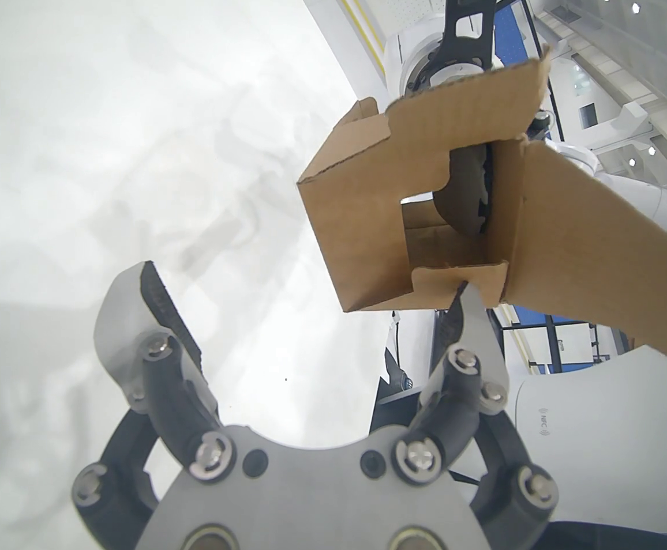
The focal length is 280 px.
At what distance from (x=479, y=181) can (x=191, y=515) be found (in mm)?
150

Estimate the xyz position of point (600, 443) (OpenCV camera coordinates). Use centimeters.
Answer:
(33.2, 20.9, 33.2)

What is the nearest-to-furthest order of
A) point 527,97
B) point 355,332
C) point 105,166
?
point 527,97
point 105,166
point 355,332

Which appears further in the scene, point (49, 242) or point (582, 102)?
point (582, 102)

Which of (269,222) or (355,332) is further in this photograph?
(355,332)

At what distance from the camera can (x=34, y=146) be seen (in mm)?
156

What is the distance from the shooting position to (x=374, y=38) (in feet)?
7.71

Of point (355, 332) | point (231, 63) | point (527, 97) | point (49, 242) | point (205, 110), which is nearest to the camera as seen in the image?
point (527, 97)

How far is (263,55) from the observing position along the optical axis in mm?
359

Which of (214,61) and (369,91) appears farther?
(369,91)

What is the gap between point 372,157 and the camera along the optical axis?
96mm

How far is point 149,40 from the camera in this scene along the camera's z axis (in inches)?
9.09

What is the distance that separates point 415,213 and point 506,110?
11.1 cm

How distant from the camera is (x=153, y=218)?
0.21 metres

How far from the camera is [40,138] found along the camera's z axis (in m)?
0.16

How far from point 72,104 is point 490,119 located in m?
0.27

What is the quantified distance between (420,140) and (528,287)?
0.246 feet

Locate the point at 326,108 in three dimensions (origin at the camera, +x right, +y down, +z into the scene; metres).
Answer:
(-0.012, -0.287, 0.463)

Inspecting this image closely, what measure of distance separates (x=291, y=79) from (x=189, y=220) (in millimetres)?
300

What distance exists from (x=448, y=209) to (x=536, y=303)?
0.211 feet

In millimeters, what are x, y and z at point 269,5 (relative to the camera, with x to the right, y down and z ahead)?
(-96, -413, 388)

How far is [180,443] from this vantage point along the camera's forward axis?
0.06 metres

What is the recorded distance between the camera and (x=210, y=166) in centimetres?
26.5
